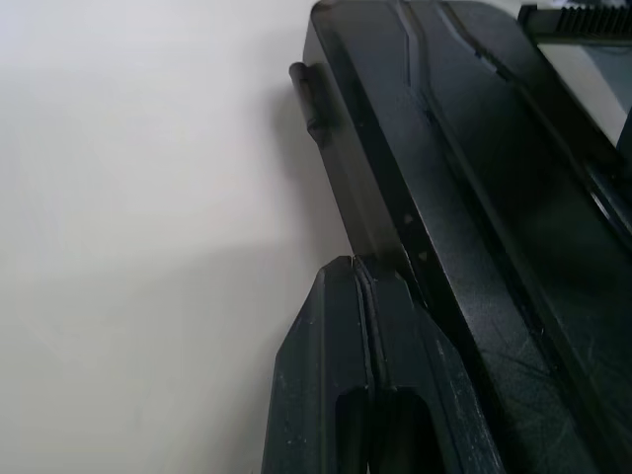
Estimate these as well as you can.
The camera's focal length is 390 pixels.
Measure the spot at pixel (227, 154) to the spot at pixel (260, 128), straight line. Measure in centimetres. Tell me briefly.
Somewhere around 1.5 cm.
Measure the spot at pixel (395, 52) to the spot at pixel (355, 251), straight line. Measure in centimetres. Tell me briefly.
Somewhere around 5.8 cm.
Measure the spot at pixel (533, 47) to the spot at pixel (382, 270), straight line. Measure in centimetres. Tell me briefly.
Somewhere around 9.7 cm.
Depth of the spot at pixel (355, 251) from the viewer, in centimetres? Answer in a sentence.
It's roughly 10.7 cm from the lens.
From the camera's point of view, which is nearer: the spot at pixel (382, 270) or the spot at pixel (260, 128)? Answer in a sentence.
It looks like the spot at pixel (382, 270) is nearer.
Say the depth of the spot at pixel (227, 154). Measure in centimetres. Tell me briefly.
Approximately 12.0 cm.
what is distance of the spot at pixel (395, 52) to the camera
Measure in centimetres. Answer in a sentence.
The depth is 11.2 cm.
